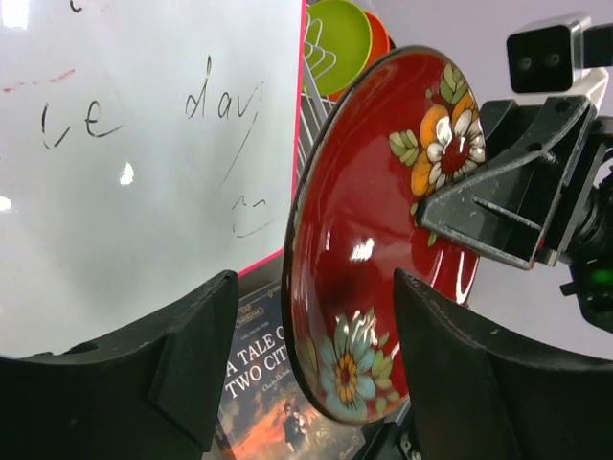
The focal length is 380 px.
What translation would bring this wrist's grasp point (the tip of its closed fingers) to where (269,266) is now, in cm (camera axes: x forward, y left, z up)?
(28.9, 5.0, -2.3)

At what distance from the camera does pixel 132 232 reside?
26.3 centimetres

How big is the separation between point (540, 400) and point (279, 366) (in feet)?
1.174

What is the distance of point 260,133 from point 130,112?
0.126 meters

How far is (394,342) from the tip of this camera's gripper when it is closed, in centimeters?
5.2

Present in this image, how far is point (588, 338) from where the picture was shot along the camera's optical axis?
68.5 centimetres

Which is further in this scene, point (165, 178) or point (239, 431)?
point (239, 431)

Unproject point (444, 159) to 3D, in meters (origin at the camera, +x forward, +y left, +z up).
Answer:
(0.179, -0.064, 0.034)

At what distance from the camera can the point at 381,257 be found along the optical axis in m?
0.161

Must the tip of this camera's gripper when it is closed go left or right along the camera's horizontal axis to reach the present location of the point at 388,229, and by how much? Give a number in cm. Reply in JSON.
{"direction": "right", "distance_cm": 3.2}

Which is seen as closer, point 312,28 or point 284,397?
point 284,397

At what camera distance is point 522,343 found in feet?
0.248

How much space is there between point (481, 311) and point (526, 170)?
2.223 feet

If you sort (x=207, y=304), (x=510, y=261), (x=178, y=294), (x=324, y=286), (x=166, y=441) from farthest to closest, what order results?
(x=178, y=294)
(x=510, y=261)
(x=324, y=286)
(x=207, y=304)
(x=166, y=441)

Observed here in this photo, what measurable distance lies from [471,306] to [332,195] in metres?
0.787

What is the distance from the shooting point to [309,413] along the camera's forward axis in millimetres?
389

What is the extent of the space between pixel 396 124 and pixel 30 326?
0.238 metres

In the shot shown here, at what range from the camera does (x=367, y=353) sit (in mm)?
157

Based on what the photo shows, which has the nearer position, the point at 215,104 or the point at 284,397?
the point at 215,104

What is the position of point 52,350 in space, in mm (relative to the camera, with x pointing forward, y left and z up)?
(238, 167, -77)

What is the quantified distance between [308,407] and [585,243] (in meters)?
0.294

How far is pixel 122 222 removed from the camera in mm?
254

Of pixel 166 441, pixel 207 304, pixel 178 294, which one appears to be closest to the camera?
pixel 166 441

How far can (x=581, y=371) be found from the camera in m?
0.042

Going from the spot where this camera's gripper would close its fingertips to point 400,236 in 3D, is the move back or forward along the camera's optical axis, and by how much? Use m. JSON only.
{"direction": "forward", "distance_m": 0.020}

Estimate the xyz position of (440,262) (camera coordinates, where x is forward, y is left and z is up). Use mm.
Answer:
(193, -66, -16)

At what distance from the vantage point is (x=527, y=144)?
203 mm
